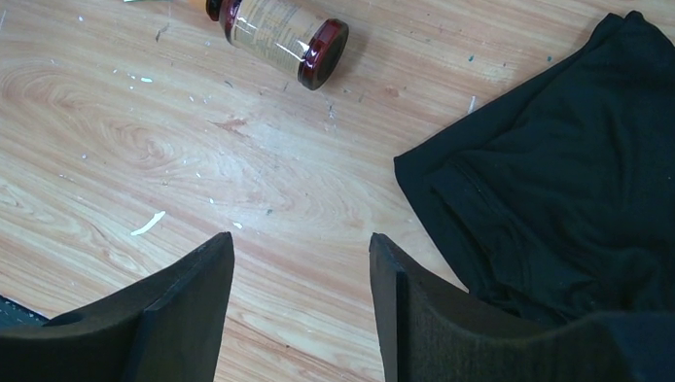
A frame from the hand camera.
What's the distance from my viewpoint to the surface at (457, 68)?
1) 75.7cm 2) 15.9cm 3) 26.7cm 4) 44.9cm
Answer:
3
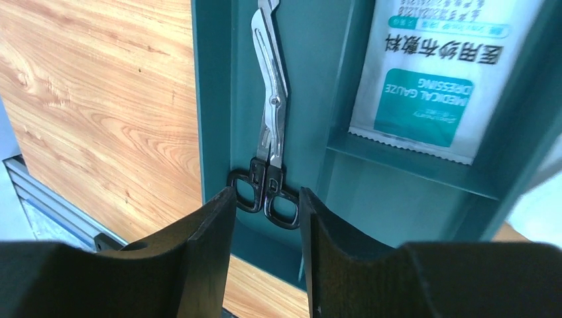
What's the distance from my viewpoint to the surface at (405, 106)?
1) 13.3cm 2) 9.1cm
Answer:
1
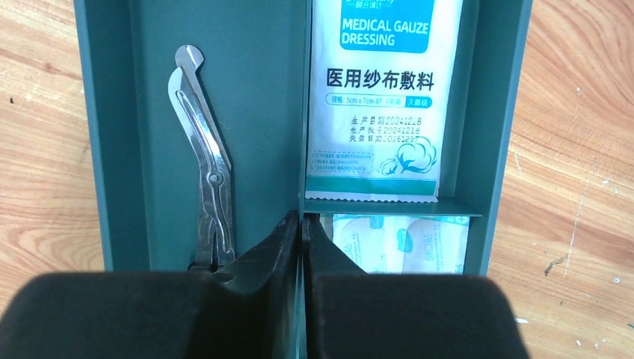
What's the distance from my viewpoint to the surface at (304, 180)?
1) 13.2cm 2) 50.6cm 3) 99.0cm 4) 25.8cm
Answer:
1
